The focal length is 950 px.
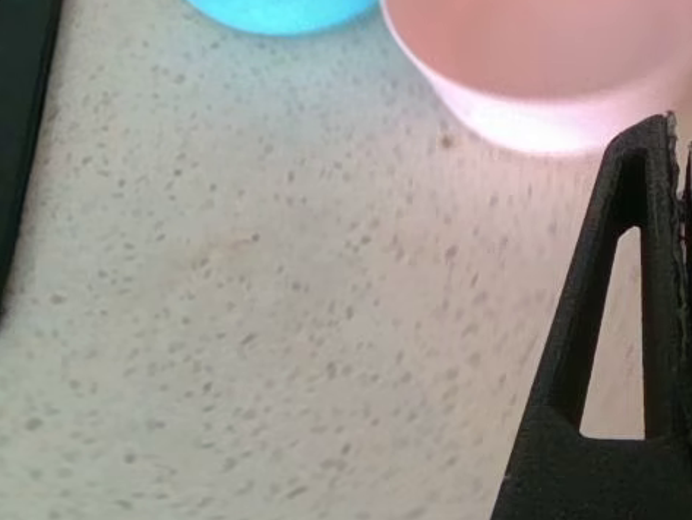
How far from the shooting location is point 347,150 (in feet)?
1.16

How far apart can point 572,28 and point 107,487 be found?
0.22 m

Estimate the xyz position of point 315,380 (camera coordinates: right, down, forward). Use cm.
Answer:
(-0.7, 3.7, 31.4)

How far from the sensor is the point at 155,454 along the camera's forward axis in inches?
12.41

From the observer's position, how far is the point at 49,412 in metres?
0.33

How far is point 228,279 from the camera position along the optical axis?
0.34 meters

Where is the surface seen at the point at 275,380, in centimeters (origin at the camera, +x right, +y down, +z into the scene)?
(-2.0, 3.7, 31.8)

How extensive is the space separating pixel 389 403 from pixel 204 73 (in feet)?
0.52

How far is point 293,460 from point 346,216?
0.283ft

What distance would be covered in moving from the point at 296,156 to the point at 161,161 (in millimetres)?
51

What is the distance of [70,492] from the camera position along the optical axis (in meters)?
0.32

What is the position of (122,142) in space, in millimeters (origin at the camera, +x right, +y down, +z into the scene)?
(-80, -45, 383)

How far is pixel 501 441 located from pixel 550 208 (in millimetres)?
83

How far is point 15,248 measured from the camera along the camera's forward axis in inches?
14.52

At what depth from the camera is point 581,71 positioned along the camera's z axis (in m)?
0.34

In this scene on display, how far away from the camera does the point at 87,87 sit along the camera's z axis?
40.0 centimetres

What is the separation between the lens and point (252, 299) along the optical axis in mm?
335

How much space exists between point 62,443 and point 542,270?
0.16 meters
